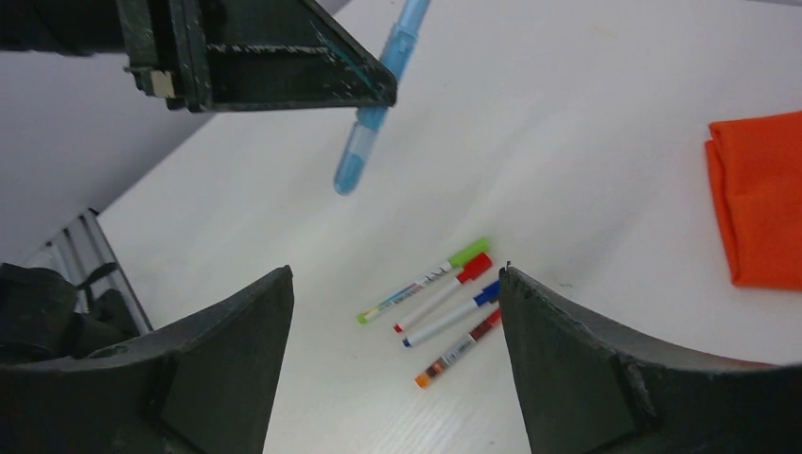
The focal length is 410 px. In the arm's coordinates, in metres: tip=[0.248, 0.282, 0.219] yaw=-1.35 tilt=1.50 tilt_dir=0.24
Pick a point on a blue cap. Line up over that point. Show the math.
Blue cap: pixel (488, 295)
Going straight down, the gripper lands at: (482, 399)
Gap right in the picture ≈ 0.017 m
Gap up in the picture ≈ 0.079 m
Picture right, in the arm's axes = (cos(yaw), sin(yaw)) = (cos(-1.35), sin(-1.35)) = (0.219, -0.976)
Picture up, in the arm's axes = (-sin(yaw), cos(yaw)) = (0.976, 0.219)
Move = gap right × picture right + gap up × picture up = 0.017 × (0.219, -0.976) + 0.079 × (0.976, 0.219) = (0.081, 0.001) m
New position = tip + move = (0.248, 0.282) + (0.081, 0.001) = (0.329, 0.283) m
Distance to move = √(0.081² + 0.001²) = 0.081 m
Lined up before the move (within 0.02 m)? 0.081 ≥ 0.02, so no
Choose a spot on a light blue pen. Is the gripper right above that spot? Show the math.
Light blue pen: pixel (399, 46)
Going straight down, the gripper lands at: (482, 399)
Gap right in the picture ≈ 0.012 m (measured parallel to the ground, though from here the point appears left of the landing spot)
Gap up in the picture ≈ 0.098 m
Picture right, in the arm's axes = (cos(yaw), sin(yaw)) = (cos(-1.35), sin(-1.35)) = (0.219, -0.976)
Picture up, in the arm's axes = (-sin(yaw), cos(yaw)) = (0.976, 0.219)
Move = gap right × picture right + gap up × picture up = 0.012 × (0.219, -0.976) + 0.098 × (0.976, 0.219) = (0.098, 0.010) m
New position = tip + move = (0.248, 0.282) + (0.098, 0.010) = (0.346, 0.292) m
Distance to move = √(0.098² + 0.010²) = 0.099 m
Lined up (within 0.02 m)? 0.099 ≥ 0.02, so no
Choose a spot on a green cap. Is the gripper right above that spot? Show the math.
Green cap: pixel (479, 246)
Going straight down, the gripper lands at: (482, 399)
Gap right in the picture ≈ 0.015 m
Gap up in the picture ≈ 0.130 m
Picture right, in the arm's axes = (cos(yaw), sin(yaw)) = (cos(-1.35), sin(-1.35)) = (0.219, -0.976)
Picture up, in the arm's axes = (-sin(yaw), cos(yaw)) = (0.976, 0.219)
Move = gap right × picture right + gap up × picture up = 0.015 × (0.219, -0.976) + 0.130 × (0.976, 0.219) = (0.130, 0.014) m
New position = tip + move = (0.248, 0.282) + (0.130, 0.014) = (0.378, 0.296) m
Distance to move = √(0.130² + 0.014²) = 0.131 m
Lined up (within 0.02 m)? 0.131 ≥ 0.02, so no
